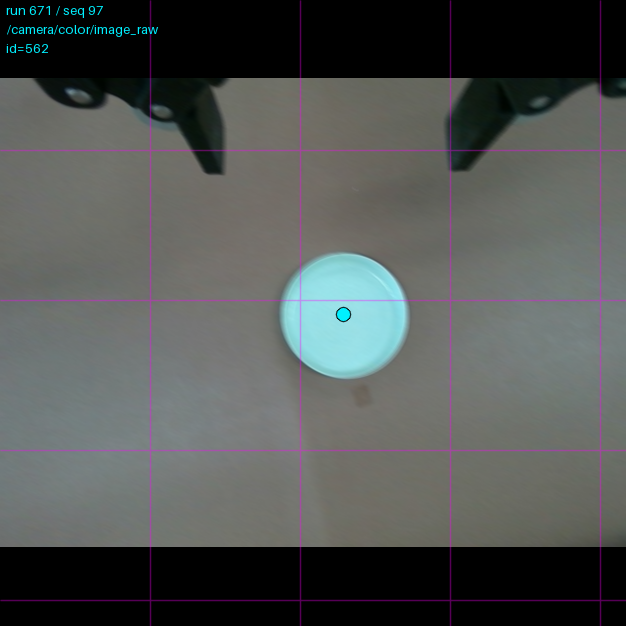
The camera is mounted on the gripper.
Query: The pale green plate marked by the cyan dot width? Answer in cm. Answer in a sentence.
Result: I'd estimate 18.8 centimeters.
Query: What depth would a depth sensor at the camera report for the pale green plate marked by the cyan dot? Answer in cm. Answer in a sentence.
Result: The depth is 57.4 centimeters.
